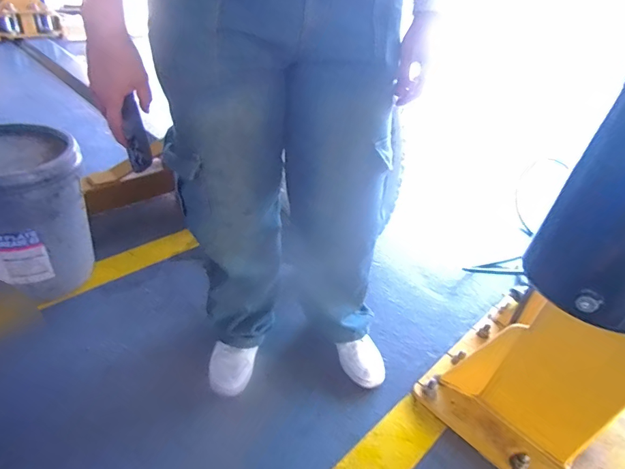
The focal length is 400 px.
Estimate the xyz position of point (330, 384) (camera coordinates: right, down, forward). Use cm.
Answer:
(4.0, 35.7, 96.0)

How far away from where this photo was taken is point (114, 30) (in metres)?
0.469

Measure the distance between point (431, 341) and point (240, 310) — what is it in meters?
0.532

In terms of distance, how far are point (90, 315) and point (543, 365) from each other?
1.027 m

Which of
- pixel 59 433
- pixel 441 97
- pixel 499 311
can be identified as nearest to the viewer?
pixel 59 433

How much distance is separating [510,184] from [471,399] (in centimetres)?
71.3

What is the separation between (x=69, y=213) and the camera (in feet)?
3.114

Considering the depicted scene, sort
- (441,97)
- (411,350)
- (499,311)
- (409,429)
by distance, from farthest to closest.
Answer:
1. (441,97)
2. (499,311)
3. (411,350)
4. (409,429)

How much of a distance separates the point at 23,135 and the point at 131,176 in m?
0.398

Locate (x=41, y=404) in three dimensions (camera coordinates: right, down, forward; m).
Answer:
(-0.540, 0.340, 0.762)

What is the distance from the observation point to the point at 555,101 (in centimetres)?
123.0

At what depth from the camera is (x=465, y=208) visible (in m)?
1.412

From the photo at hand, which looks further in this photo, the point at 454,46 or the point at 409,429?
the point at 454,46

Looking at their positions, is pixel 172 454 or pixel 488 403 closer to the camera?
pixel 172 454

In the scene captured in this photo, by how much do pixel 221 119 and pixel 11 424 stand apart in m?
0.689

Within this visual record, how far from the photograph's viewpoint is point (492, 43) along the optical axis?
4.085ft

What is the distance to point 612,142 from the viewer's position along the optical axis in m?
0.471

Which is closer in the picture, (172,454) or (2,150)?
(172,454)

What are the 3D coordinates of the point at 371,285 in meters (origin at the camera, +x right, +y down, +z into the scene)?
(0.180, 0.157, 1.257)

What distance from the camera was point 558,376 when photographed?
805mm

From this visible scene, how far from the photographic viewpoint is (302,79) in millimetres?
595

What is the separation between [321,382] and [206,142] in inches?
25.11

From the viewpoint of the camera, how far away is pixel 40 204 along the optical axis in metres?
0.847
